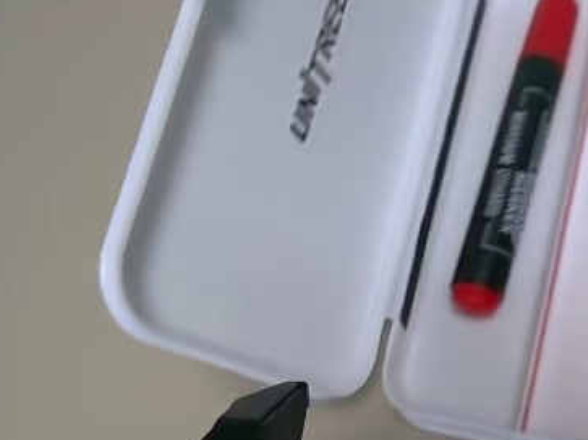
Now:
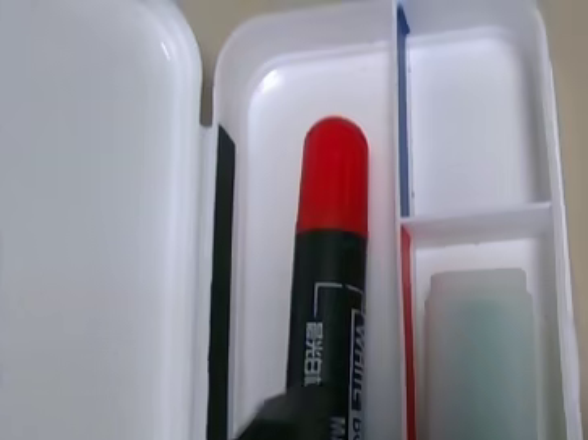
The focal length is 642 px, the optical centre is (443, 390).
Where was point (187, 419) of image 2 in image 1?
[419, 160]
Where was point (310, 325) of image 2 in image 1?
[515, 113]
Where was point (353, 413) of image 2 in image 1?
[530, 175]
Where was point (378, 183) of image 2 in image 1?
[579, 38]
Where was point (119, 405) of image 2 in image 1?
[385, 134]
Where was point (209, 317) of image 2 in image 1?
[446, 102]
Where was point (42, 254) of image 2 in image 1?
[370, 24]
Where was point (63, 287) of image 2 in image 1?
[375, 48]
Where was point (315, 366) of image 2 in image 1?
[514, 138]
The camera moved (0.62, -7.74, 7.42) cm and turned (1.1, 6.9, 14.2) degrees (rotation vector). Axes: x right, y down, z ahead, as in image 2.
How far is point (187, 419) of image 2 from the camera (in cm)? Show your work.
Same point in image 1: (419, 160)
Lens distortion: small
Corrected for the turn = (419, 160) rotated by (-1.1, -6.9, -14.2) degrees = (287, 193)
Parallax in y = 193 − 419 = -226 px
Pixels from centre = 193 − 390 = -197 px
Depth = (focal length × move down − pixels from centre × move ahead) ÷ parallax = (642 × (-7.74) − (-197) × 7.42) ÷ (-226) = (-4969.08 − (-1461.74)) ÷ (-226) = -3507.34 ÷ (-226) = 15.5 cm
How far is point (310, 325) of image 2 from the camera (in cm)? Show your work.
Same point in image 1: (515, 113)
Lens distortion: small
Corrected for the turn = (515, 113) rotated by (-1.1, -6.9, -14.2) degrees = (370, 128)
Parallax in y = 128 − 325 = -197 px
Pixels from centre = 128 − 390 = -262 px
Depth = (focal length × move down − pixels from centre × move ahead) ÷ parallax = (642 × (-7.74) − (-262) × 7.42) ÷ (-197) = (-4969.08 − (-1944.04)) ÷ (-197) = -3025.04 ÷ (-197) = 15.4 cm
